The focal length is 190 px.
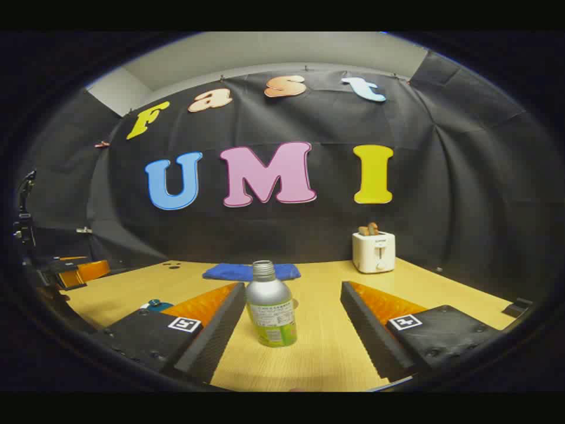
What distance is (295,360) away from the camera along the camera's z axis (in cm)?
19.2

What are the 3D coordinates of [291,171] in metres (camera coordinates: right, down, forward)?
(0.036, -0.182, 0.751)

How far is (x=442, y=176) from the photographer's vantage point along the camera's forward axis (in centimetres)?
67.7

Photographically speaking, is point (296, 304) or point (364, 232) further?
point (364, 232)

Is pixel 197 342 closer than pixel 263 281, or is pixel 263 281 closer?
pixel 197 342

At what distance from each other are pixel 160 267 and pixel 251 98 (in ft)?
3.300

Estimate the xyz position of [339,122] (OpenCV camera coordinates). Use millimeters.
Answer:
(243, -453, 741)

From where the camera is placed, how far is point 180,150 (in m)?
0.818

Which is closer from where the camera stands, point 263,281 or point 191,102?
point 263,281

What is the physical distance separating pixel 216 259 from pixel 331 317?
0.625m

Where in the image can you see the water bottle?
(270,306)

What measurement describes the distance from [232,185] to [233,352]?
0.684 meters

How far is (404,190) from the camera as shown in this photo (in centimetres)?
70.3

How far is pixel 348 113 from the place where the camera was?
73.9 centimetres

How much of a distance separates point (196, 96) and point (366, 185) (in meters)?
1.057

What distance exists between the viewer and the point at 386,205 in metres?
0.714

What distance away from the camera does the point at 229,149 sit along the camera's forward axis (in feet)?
2.557

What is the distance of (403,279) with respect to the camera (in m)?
0.465
